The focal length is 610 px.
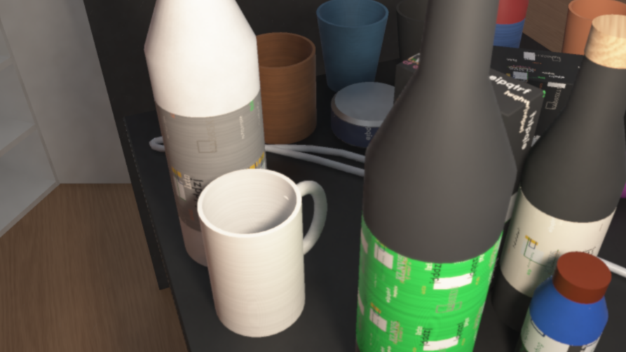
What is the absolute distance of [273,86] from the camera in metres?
0.59

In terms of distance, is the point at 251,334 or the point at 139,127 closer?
the point at 251,334

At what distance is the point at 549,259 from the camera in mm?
398

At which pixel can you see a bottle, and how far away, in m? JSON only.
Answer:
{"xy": [568, 307], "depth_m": 0.357}

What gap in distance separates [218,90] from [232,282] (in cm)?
13.0

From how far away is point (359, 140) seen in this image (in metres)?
0.62

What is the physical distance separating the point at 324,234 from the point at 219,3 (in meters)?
0.23

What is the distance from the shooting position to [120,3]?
0.91 m

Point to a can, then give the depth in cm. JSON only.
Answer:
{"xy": [360, 111], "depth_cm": 62.1}

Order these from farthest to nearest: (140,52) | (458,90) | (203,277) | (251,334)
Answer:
(140,52) → (203,277) → (251,334) → (458,90)

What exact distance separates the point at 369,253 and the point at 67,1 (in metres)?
1.14

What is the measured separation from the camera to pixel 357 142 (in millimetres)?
623

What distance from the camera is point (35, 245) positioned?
1.39m

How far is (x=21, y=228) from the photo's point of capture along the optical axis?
1437 millimetres

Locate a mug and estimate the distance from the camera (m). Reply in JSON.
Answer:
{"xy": [287, 86], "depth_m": 0.596}

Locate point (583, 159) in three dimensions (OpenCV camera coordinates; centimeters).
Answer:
(15.8, -1.0, 35.4)

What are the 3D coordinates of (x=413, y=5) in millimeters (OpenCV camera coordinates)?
(121, -205, 733)

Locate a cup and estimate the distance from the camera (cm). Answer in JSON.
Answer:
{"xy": [351, 43], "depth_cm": 66.2}

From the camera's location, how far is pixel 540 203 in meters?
0.38

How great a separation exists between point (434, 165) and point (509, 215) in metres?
0.18

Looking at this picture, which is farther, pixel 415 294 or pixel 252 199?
pixel 252 199
